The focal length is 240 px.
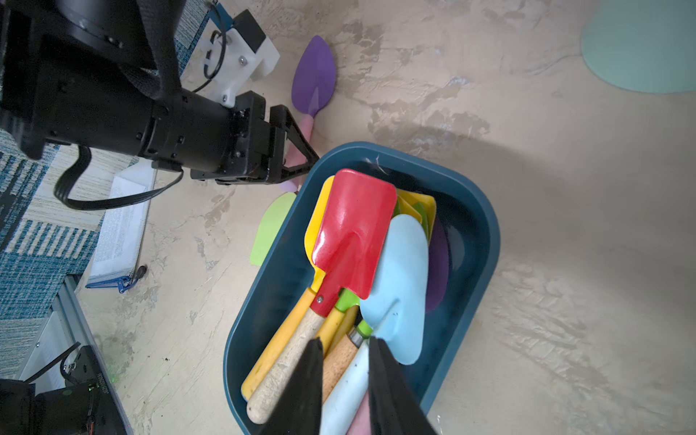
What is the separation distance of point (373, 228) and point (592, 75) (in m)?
0.227

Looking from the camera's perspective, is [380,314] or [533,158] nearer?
[380,314]

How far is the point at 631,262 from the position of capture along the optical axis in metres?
0.173

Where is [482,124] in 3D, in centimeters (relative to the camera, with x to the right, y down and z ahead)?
(13.7, -8.3, 24.0)

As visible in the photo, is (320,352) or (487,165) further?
(487,165)

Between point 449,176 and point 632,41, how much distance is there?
15.7 centimetres

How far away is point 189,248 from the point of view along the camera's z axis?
0.395 meters

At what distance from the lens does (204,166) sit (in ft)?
0.671

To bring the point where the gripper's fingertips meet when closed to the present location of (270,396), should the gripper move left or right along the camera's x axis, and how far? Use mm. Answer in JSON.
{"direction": "left", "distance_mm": 59}

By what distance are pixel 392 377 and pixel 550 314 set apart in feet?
0.605

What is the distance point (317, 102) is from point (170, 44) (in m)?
0.216

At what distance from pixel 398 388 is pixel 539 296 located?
185mm

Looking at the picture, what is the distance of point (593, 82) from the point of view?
20.9cm

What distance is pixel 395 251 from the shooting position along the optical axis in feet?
0.598

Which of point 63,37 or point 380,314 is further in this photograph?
point 380,314

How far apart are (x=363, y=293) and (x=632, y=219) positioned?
0.204 metres

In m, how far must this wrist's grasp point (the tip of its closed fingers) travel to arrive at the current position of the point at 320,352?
0.012

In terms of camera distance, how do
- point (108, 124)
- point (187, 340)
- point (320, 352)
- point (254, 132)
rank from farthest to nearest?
point (187, 340)
point (254, 132)
point (108, 124)
point (320, 352)

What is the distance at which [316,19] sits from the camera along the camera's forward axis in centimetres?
39.1

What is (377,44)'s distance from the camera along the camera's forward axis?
323mm

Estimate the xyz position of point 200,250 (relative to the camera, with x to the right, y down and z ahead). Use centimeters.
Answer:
(-22.3, 5.1, 38.2)

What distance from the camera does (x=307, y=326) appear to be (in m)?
0.210

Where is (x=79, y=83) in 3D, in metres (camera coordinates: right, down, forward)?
(-0.144, -0.067, 0.133)

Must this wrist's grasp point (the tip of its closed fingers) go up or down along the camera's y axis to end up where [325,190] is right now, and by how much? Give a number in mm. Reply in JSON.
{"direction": "up", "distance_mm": 72}

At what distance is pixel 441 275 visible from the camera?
0.670 feet

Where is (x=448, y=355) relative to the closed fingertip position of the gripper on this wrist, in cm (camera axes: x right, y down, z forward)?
(6.6, 3.2, 5.9)

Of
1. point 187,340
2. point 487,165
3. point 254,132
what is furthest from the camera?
point 187,340
